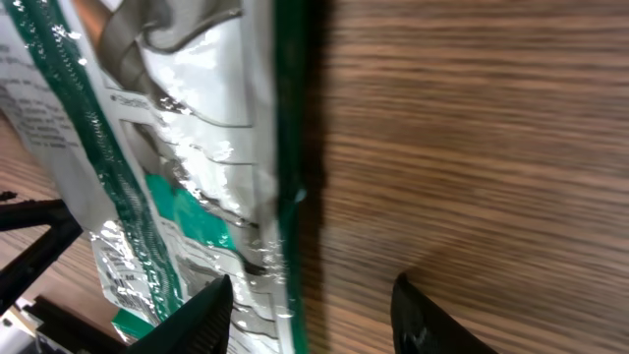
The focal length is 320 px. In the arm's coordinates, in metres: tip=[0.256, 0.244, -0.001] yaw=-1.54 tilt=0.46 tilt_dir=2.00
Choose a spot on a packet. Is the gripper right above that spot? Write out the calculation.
Packet: at (151, 87)
Going straight down, the gripper lands at: (326, 263)
Offset right in the image: about -0.040 m
Offset up in the image: about 0.057 m
Image right, in the arm's axes = (cos(yaw), sin(yaw)) = (cos(-1.54), sin(-1.54)) = (0.031, -1.000)
Image up, in the arm's axes = (-sin(yaw), cos(yaw)) = (1.000, 0.031)
Move = offset right * image right + offset up * image up = -0.040 * (0.031, -1.000) + 0.057 * (1.000, 0.031) = (0.056, 0.042) m
Target = tip + move = (0.256, 0.244) + (0.056, 0.042) = (0.312, 0.286) m
Length of the move = sqrt(0.056^2 + 0.042^2) = 0.070 m
Lined up (within 0.02 m)? 0.070 >= 0.02, so no
